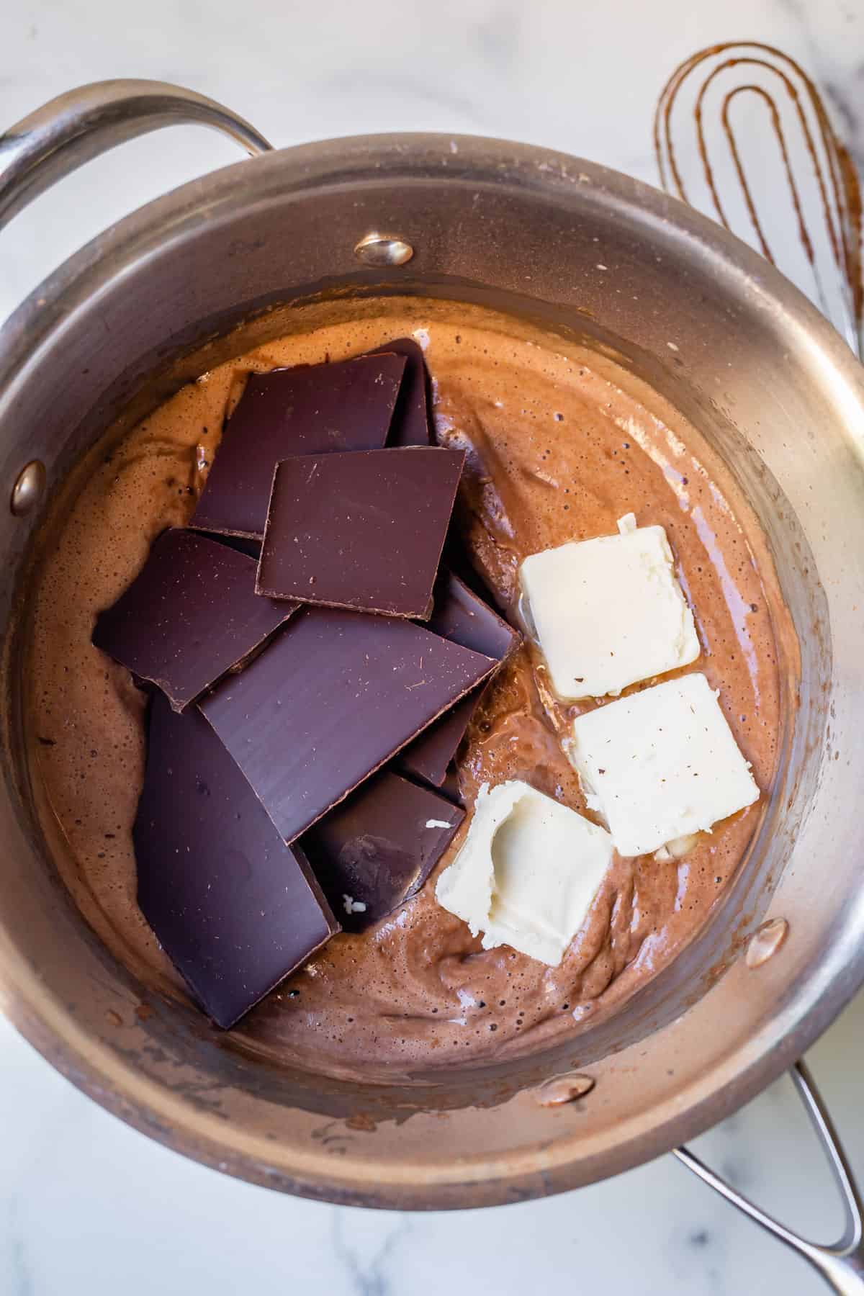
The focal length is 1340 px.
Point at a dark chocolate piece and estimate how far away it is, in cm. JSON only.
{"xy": [218, 873], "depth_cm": 30.1}
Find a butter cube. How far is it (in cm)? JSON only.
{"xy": [661, 765], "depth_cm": 30.7}
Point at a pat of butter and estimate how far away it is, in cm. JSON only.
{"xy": [609, 610], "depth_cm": 31.0}
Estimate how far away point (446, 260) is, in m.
0.303
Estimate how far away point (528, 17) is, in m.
0.336
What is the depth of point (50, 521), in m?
0.305
